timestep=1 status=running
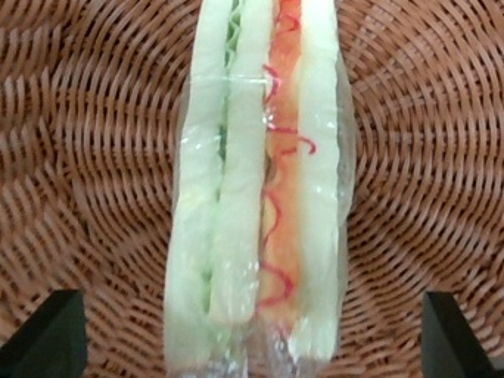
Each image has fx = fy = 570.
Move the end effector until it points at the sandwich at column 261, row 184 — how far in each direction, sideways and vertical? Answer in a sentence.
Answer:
It needs 0 centimeters to the right and 3 centimeters up.
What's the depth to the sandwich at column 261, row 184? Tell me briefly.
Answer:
Estimated at 16 centimeters.
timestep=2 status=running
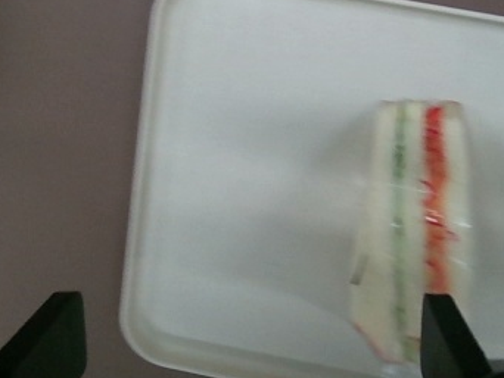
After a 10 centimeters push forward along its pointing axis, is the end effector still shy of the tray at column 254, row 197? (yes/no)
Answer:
Yes
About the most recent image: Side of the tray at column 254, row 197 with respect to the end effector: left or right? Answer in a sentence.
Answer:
I'm going with left.
